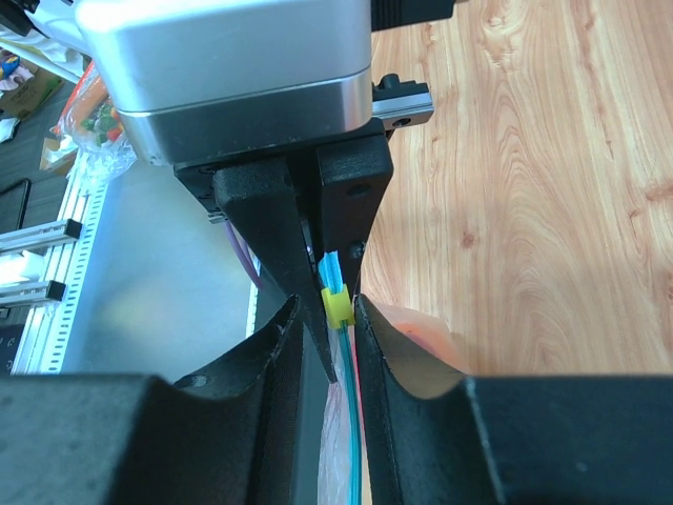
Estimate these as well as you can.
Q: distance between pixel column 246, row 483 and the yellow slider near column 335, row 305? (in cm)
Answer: 8.7
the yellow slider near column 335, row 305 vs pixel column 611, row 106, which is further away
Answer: pixel column 611, row 106
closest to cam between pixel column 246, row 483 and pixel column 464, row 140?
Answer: pixel column 246, row 483
